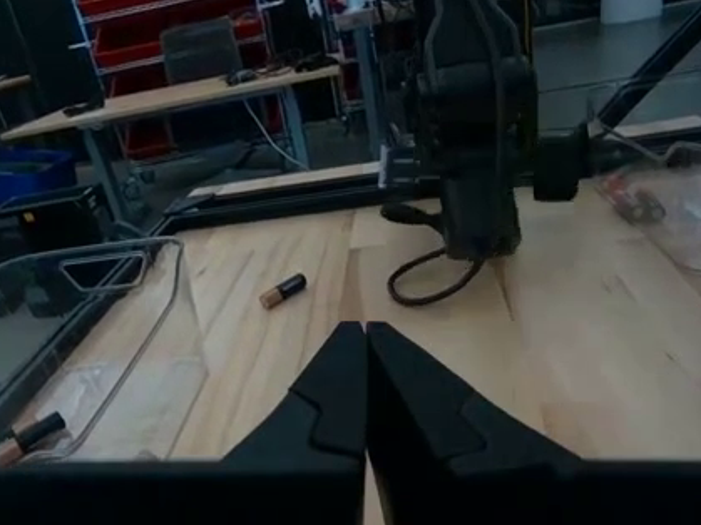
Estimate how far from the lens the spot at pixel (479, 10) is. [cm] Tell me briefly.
It's about 37.0 cm away.
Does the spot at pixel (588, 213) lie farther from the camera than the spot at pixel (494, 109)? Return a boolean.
True
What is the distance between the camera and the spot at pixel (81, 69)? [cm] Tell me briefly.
About 371.8 cm from the camera.
